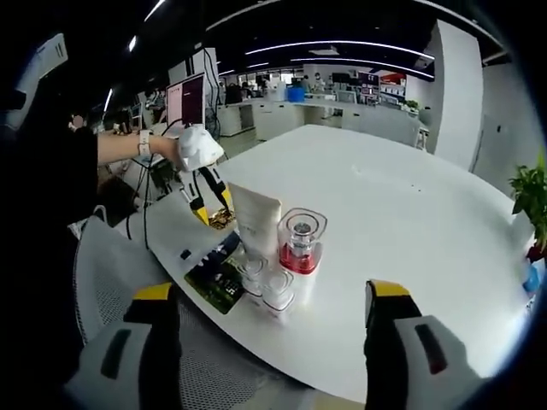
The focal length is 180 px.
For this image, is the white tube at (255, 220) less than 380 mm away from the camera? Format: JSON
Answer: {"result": true}
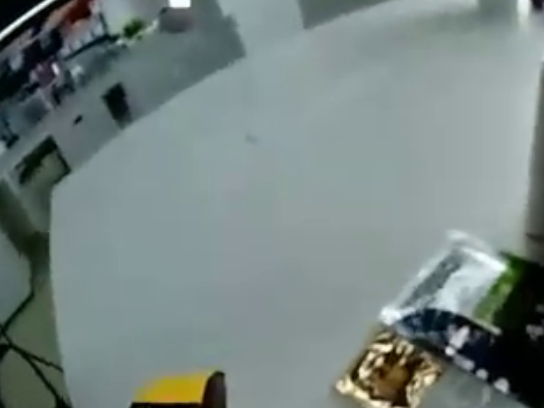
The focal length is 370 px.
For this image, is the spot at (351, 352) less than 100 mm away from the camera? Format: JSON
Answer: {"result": false}
